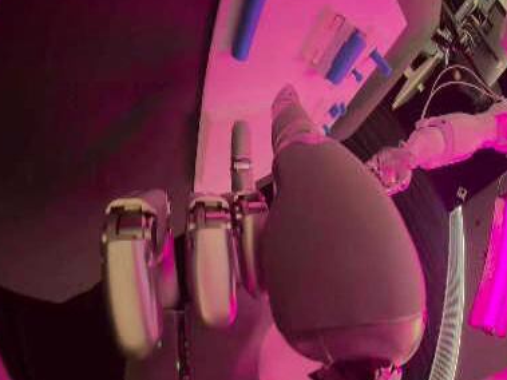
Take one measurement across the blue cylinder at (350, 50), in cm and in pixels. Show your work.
Actual size ~ 6.0 cm
Edges: (330, 80), (361, 34)
Apparent size = sqrt((361 - 330)**2 + (80 - 34)**2) = 55 px
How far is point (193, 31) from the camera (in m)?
0.101
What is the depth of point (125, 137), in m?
0.118
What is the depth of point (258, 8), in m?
0.098
